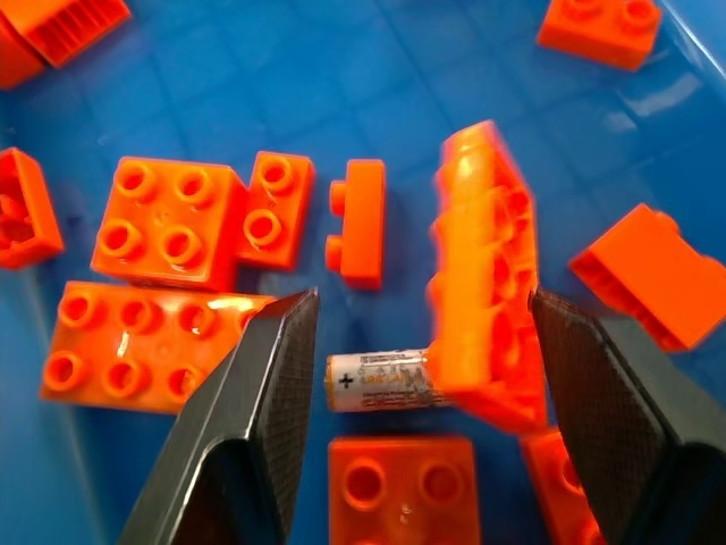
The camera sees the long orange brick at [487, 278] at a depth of 9 centimetres.
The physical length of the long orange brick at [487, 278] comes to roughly 7 centimetres.
